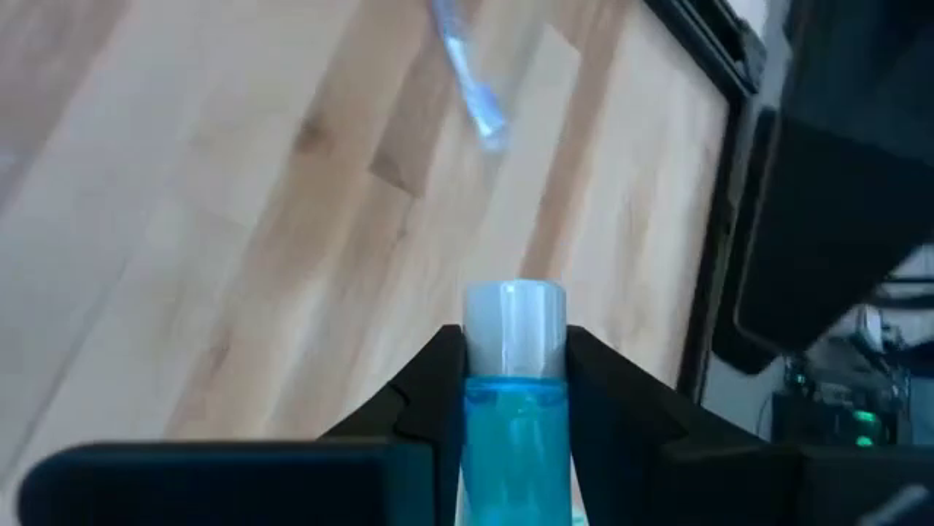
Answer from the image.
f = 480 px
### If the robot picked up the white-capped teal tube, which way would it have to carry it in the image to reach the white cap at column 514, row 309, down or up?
Up

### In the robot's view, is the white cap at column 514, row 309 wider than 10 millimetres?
Yep

